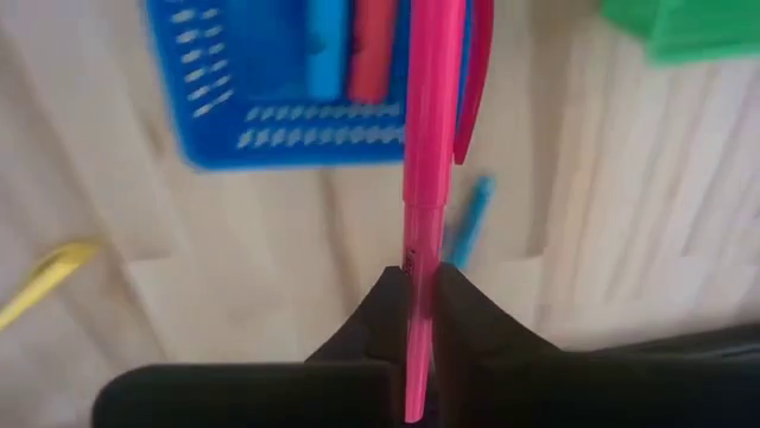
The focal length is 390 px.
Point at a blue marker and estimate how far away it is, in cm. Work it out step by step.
Position in the image: (321, 58)
Edges: (308, 50), (346, 50)
Size in pixels = 346 - 308 = 38 px
Actual size ≈ 1.7 cm
Distance = focal length * actual size / size in pixels = 390 * 1.7 / 38 = 17.4 cm
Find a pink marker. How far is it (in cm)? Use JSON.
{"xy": [420, 256], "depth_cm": 9.8}
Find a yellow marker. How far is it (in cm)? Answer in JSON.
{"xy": [69, 256], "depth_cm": 22.6}
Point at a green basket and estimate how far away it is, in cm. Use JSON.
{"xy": [692, 30], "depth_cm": 15.4}
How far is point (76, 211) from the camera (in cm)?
21.9
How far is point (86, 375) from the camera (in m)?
0.286
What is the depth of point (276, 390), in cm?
3.5
